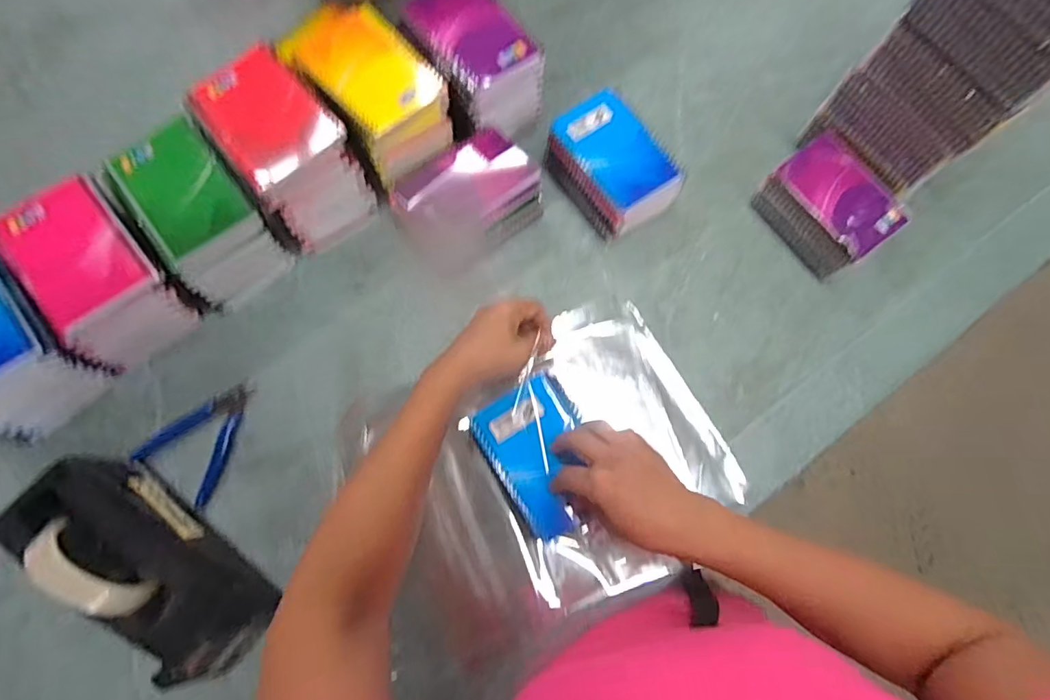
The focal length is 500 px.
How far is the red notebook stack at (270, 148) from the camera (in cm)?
51.8
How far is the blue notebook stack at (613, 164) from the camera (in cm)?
55.8
